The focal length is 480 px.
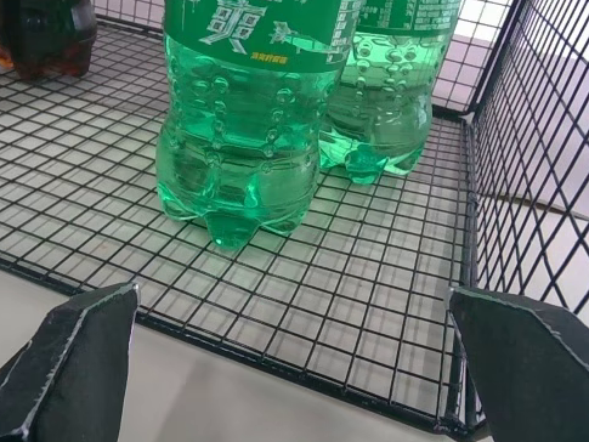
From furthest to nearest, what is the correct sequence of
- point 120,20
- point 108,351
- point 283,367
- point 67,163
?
1. point 120,20
2. point 67,163
3. point 283,367
4. point 108,351

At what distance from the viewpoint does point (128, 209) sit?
0.21 meters

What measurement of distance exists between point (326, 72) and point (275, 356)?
3.89 inches

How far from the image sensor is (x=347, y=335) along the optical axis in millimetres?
174

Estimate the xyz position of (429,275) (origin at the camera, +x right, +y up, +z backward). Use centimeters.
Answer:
(5.9, -2.4, -21.5)

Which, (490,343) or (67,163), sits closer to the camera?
(490,343)

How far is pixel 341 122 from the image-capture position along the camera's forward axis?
24.4 centimetres

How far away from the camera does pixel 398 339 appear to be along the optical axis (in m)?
0.18

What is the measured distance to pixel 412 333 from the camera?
183mm

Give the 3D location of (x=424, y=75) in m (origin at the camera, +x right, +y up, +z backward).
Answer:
(0.061, 0.068, -0.234)

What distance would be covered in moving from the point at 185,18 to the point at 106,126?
0.14m

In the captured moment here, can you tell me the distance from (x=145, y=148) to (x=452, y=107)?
0.23m

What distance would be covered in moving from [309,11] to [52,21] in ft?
0.63

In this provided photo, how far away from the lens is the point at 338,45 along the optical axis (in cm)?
16.6

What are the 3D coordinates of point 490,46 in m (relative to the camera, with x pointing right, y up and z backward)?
(0.132, 0.118, -0.341)

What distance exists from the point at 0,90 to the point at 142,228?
0.16m

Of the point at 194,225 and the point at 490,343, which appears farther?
the point at 194,225

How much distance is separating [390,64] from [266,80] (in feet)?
0.28

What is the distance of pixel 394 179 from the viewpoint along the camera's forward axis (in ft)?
0.93

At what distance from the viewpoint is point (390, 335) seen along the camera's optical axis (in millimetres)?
179

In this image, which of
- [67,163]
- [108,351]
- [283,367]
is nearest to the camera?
[108,351]

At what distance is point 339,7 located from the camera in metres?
0.15
